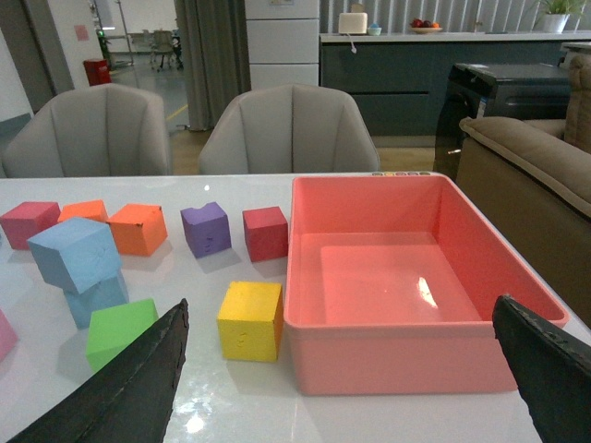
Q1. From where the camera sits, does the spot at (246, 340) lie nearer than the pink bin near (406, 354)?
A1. no

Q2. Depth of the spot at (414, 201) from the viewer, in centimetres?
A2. Maybe 60.6 centimetres.

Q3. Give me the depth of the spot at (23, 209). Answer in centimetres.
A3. The spot at (23, 209) sits about 61.5 centimetres away.

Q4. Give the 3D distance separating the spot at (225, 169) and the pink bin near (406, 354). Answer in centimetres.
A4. Somewhere around 79.8 centimetres.

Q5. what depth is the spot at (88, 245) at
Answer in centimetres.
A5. That's 41.2 centimetres.

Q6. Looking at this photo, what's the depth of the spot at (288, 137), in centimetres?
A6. 108.9 centimetres, roughly.

